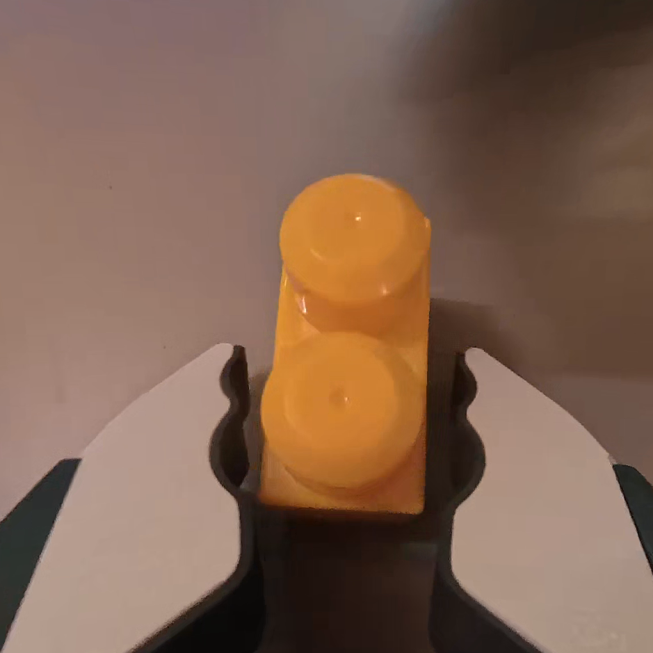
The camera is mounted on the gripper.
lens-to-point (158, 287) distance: 6 inches
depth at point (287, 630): 5 inches
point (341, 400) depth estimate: 3 inches
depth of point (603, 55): 7 inches
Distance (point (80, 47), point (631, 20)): 7 inches
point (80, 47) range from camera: 8 inches
